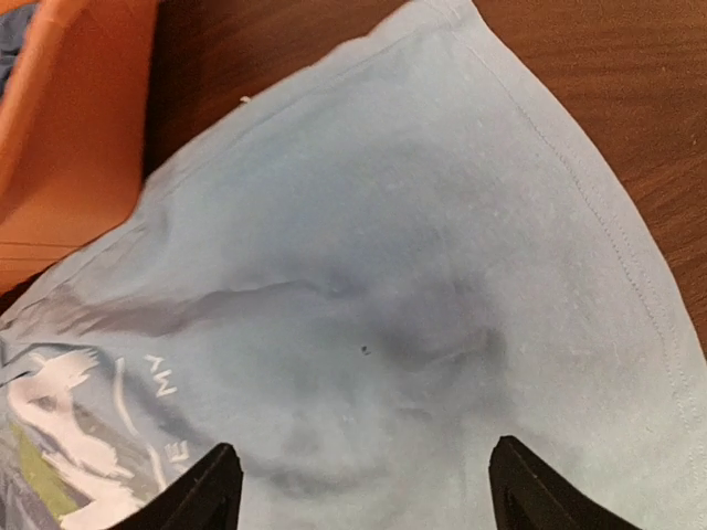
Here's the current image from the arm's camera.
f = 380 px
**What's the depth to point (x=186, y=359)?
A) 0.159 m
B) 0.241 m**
A

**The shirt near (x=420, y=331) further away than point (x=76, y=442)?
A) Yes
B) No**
B

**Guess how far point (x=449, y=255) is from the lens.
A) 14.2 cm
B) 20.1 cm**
A

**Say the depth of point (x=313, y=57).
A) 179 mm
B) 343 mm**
A

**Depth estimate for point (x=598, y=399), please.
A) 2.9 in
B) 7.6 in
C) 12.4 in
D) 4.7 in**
D

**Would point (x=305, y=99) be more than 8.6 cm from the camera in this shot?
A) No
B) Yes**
B

